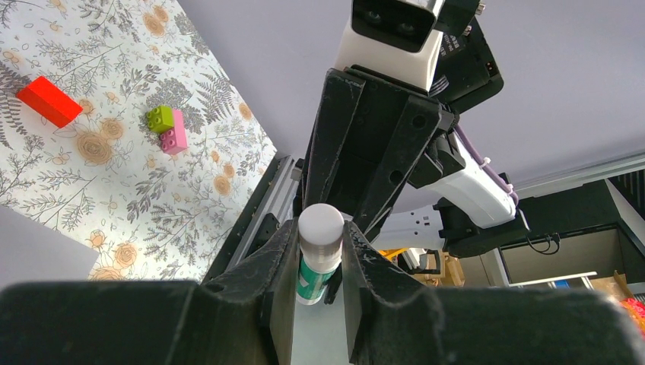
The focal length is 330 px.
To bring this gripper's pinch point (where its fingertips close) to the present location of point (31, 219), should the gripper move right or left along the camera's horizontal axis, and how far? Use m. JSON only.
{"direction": "left", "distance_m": 0.298}

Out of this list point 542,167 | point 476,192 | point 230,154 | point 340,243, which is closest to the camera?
point 340,243

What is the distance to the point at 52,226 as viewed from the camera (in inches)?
13.64

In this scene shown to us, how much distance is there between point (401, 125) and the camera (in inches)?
7.06

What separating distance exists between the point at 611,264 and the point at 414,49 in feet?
15.865

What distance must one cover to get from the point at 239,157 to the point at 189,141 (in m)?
0.124

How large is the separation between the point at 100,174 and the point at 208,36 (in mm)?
429

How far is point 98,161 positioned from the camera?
41.2cm

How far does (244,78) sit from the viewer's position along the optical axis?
0.752 meters

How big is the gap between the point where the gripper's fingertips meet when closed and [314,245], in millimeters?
17

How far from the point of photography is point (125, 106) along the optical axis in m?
0.470

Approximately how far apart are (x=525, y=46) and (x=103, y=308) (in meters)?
0.773

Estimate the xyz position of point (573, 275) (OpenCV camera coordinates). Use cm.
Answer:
(277.8, 99.7, 359.6)

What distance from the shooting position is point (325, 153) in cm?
18.8

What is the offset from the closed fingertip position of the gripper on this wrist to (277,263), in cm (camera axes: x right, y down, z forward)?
(-1.1, 0.3, -5.7)

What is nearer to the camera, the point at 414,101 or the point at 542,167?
the point at 414,101

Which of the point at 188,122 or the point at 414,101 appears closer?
the point at 414,101

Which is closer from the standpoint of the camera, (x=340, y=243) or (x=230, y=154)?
(x=340, y=243)

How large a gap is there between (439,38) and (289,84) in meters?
0.599

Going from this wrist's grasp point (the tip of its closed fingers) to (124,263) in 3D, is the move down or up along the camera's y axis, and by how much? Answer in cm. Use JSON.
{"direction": "down", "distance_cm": 7.7}

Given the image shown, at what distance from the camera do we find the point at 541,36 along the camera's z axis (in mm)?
610

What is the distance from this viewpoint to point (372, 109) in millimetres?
193

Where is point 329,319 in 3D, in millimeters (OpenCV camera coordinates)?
(14, 319, 777)

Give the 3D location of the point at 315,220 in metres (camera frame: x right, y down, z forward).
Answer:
(-0.004, 0.014, 0.138)

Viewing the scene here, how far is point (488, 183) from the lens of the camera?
403 millimetres

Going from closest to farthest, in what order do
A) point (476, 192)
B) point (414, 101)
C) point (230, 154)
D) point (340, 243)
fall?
1. point (340, 243)
2. point (414, 101)
3. point (476, 192)
4. point (230, 154)

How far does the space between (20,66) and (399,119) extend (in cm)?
44.0
